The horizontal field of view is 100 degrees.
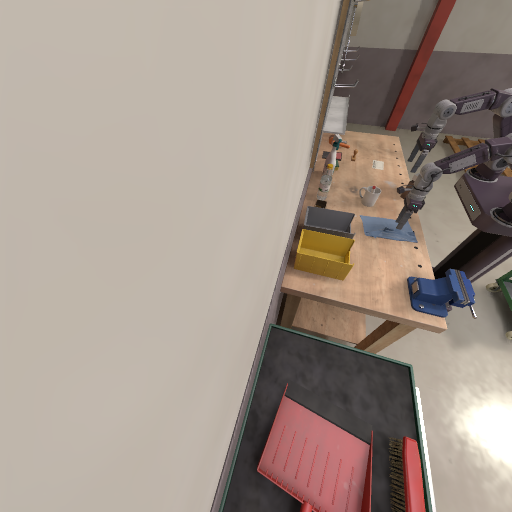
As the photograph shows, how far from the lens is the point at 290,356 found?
0.69 metres

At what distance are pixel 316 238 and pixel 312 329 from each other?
2.450 ft

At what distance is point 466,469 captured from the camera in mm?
1216

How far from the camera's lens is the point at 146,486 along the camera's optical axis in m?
0.11

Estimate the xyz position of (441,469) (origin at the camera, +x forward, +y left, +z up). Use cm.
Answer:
(121.6, -104.9, -120.7)

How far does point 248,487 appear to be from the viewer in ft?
1.68

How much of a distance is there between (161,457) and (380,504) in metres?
0.68

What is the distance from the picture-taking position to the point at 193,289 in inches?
4.34

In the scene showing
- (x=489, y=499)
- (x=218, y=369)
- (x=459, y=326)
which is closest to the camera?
(x=218, y=369)

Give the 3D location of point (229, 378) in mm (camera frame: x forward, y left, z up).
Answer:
(273, 34, -155)

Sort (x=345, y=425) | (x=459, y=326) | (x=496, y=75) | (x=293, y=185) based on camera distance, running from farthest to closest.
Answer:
(x=496, y=75), (x=459, y=326), (x=345, y=425), (x=293, y=185)

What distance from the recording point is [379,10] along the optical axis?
318.4 cm

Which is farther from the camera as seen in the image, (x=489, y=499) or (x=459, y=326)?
(x=459, y=326)

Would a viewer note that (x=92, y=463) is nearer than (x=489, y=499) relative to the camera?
Yes

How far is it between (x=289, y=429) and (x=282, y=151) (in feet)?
2.21

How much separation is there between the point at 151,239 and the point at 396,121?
532.0 cm

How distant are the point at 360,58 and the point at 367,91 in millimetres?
515

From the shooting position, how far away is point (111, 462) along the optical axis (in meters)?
0.08

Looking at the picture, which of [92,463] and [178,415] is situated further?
[178,415]

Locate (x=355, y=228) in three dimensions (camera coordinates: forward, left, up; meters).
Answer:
(1.179, -0.545, 0.151)

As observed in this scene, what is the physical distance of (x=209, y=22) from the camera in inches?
2.90

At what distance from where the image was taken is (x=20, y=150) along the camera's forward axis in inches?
1.38

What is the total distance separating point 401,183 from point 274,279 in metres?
1.37
